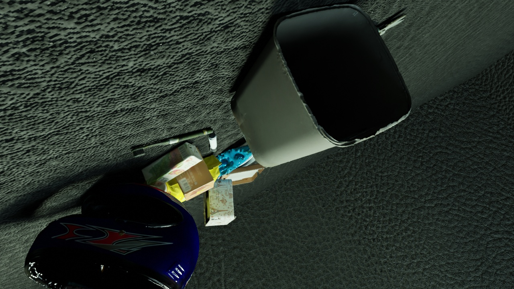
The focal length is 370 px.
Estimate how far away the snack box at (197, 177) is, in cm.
89.0
